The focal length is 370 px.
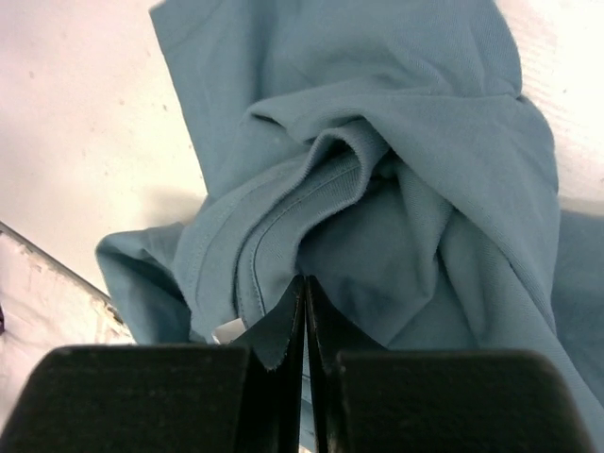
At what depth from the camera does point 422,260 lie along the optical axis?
0.137 m

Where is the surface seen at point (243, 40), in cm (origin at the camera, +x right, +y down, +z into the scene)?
(-3.5, -10.2, 19.5)

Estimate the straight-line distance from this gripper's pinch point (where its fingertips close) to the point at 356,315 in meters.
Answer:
0.027

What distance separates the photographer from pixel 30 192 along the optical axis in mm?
313

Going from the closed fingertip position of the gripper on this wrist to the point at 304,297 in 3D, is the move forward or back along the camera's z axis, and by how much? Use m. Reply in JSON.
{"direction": "back", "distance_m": 0.027}

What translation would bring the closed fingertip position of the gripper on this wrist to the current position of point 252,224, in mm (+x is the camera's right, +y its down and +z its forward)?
(-20, -21, -9)

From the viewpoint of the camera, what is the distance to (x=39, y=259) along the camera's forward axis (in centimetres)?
33.1

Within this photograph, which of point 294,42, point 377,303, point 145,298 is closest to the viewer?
point 377,303

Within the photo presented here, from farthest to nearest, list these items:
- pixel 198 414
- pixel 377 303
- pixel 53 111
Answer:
1. pixel 53 111
2. pixel 377 303
3. pixel 198 414

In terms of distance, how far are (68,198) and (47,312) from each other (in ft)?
0.420

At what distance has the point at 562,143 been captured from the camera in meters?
0.169

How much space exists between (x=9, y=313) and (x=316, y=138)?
0.407 m

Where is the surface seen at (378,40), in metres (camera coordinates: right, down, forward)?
(0.027, -0.076, 0.145)

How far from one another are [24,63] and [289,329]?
12.34 inches

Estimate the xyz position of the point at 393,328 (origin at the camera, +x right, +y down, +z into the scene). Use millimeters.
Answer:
(34, 40, 153)

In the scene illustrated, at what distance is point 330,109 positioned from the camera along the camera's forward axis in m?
0.126

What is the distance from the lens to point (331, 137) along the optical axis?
123mm

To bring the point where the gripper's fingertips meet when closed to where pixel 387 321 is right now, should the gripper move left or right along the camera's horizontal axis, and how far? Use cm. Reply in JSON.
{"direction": "right", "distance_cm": 3.3}

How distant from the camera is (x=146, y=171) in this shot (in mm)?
261

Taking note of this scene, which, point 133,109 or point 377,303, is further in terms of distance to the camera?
point 133,109

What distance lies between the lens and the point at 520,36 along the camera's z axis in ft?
0.536

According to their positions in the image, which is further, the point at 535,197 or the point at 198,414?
the point at 535,197

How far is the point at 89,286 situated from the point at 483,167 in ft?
1.076

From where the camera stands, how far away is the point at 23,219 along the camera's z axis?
12.88 inches

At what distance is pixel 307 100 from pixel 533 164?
0.086 meters

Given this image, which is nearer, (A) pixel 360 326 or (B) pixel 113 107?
(A) pixel 360 326

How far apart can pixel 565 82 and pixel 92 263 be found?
0.344m
